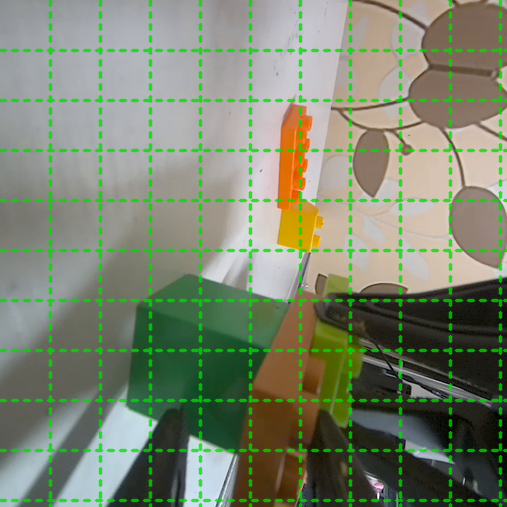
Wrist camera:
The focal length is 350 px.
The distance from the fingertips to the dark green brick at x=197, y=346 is 2.5 centimetres.
